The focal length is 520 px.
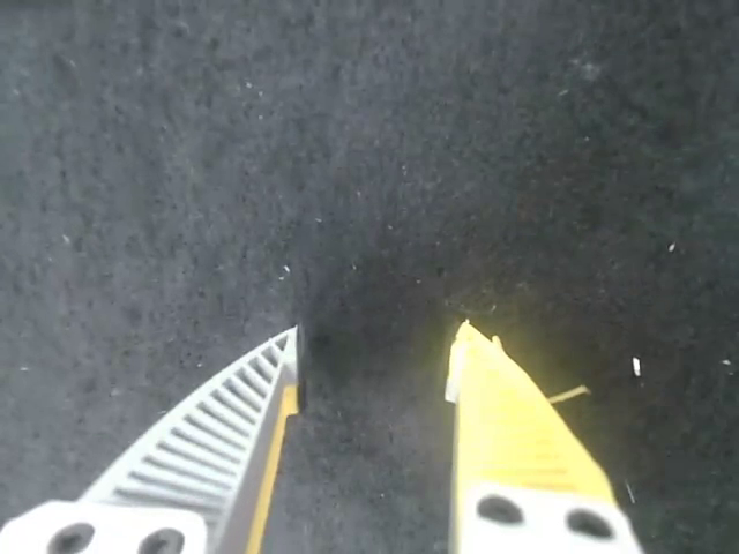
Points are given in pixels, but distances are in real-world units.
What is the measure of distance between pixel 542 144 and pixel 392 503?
96mm

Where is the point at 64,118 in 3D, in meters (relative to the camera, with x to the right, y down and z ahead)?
(-0.064, -0.033, 0.115)

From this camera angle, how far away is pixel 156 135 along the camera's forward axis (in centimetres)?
11.6

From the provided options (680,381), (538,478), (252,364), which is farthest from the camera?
(680,381)

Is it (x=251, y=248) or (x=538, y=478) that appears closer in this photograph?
(x=538, y=478)

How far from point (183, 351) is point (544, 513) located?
87mm

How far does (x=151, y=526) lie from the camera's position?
66mm

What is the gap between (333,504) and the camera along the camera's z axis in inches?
5.35

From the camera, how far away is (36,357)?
0.126 meters

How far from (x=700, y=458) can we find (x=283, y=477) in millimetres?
107

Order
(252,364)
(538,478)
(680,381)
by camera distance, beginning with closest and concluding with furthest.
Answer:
1. (538,478)
2. (252,364)
3. (680,381)

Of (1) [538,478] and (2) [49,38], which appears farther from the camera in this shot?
(2) [49,38]

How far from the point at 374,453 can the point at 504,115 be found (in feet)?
0.284

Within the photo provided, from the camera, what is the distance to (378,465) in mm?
134

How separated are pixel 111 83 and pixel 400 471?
0.372 feet

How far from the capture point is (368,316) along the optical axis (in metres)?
0.125

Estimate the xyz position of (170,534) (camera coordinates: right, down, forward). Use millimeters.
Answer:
(-23, 34, 67)

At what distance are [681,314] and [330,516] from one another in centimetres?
10.0

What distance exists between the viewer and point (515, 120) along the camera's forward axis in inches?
4.56

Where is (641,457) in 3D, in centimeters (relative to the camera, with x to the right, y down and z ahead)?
(7.3, 4.8, 13.4)

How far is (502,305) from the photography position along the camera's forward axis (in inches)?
4.93

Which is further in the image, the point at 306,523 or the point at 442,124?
the point at 306,523

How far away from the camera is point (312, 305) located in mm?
124
